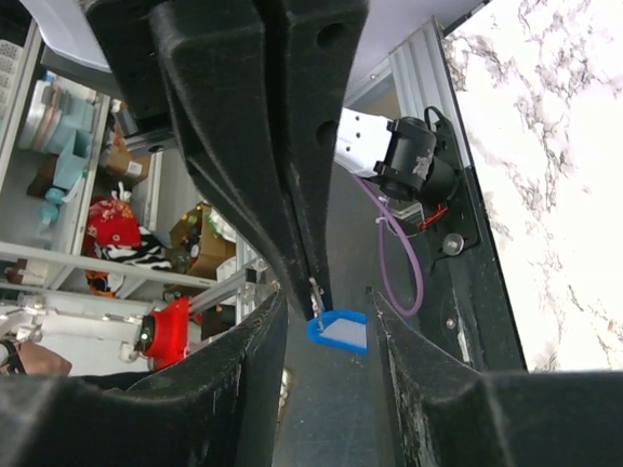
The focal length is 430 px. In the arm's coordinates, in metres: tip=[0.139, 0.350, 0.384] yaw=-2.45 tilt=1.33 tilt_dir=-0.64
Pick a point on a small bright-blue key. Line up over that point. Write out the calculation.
Small bright-blue key: pixel (341, 333)
Spot straight below the gripper: (617, 360)
Offset right in the image ≈ -0.016 m
Offset up in the image ≈ -0.008 m, after correcting for the viewing angle (in raw pixels, the point is above the landing spot)
Image right, in the arm's axes = (cos(yaw), sin(yaw)) = (cos(-2.45), sin(-2.45)) = (-0.770, -0.638)
Image up, in the arm's axes = (-sin(yaw), cos(yaw)) = (0.638, -0.770)
Move = offset right × image right + offset up × image up = -0.016 × (-0.770, -0.638) + (-0.008) × (0.638, -0.770) = (0.007, 0.016) m
Goal = tip + move = (0.139, 0.350) + (0.007, 0.016) = (0.146, 0.366) m
Distance to move = √(0.007² + 0.016²) = 0.017 m
Already lined up (within 0.02 m)? 0.017 < 0.02, so yes
